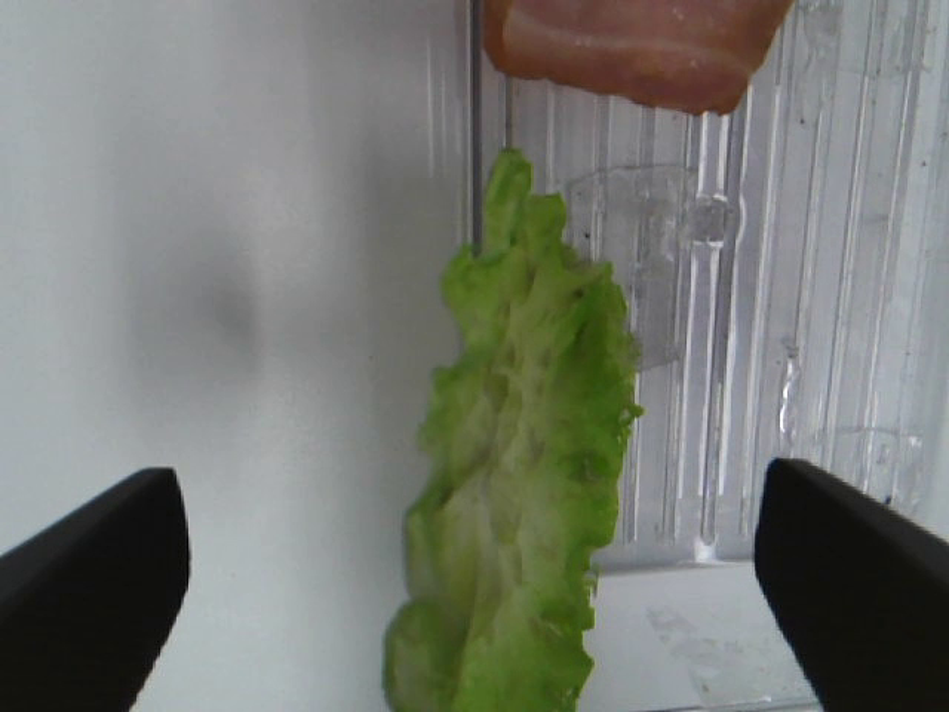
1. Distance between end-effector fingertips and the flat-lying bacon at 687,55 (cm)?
11.3
